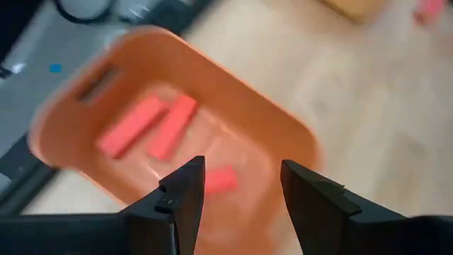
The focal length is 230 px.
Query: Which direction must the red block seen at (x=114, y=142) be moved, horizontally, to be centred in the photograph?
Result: right
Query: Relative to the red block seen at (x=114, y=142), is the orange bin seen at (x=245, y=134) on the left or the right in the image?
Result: right
